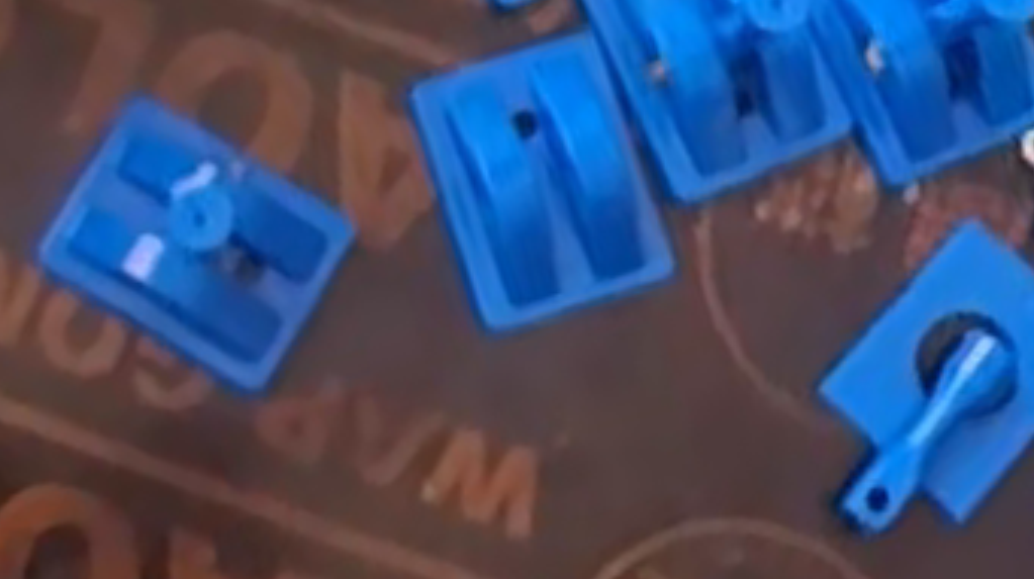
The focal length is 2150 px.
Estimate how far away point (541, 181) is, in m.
0.36
